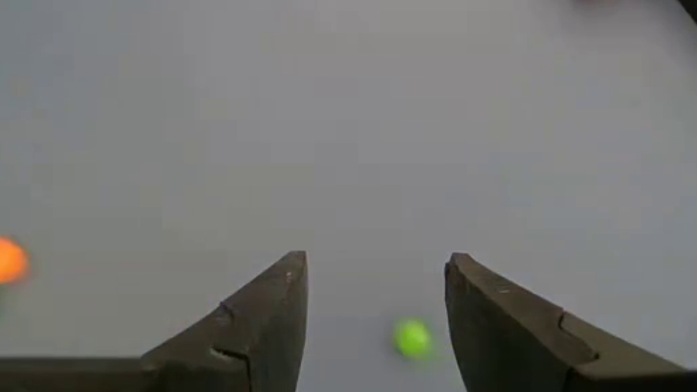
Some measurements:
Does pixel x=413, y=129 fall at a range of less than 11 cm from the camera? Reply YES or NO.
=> NO
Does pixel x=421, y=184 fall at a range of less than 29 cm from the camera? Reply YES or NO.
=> YES
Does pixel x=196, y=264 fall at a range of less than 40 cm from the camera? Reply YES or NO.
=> YES
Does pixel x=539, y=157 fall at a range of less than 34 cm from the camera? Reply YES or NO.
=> YES
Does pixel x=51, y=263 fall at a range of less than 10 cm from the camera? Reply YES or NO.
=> NO
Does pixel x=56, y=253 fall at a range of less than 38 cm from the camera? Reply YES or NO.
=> YES
